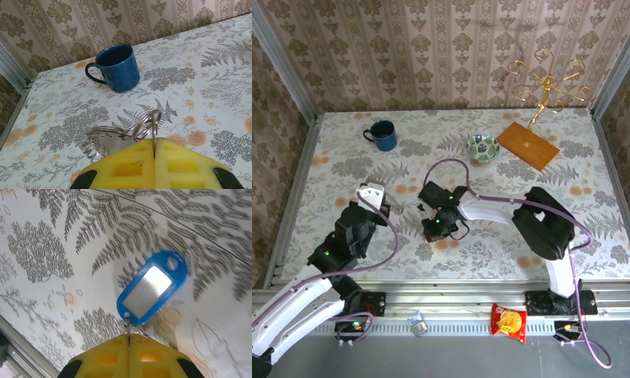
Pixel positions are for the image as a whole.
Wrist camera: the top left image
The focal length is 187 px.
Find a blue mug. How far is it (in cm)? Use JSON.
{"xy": [117, 67], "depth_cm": 39.5}
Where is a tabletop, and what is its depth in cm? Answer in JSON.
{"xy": [212, 89], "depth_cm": 40.0}
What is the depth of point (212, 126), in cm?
33.4
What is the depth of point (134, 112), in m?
0.397
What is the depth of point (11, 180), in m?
0.334
